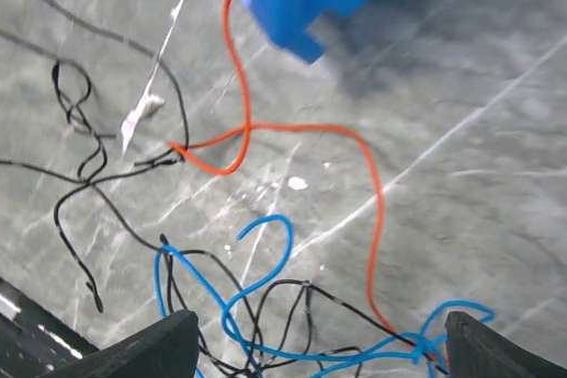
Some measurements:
The blue bin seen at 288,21 closer than 3.9 cm to the fingertips?
Answer: no
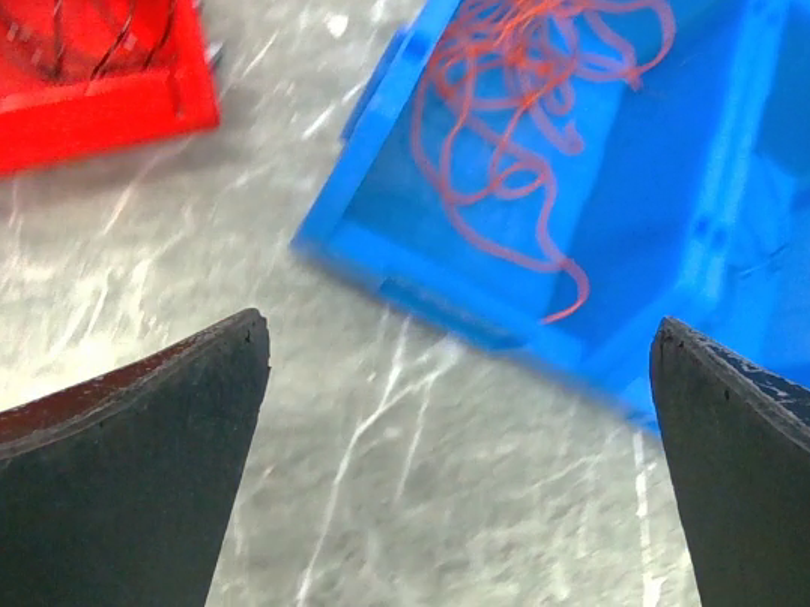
The smaller red plastic bin seen at 29,59 closer than 12 cm to the fingertips?
Answer: no
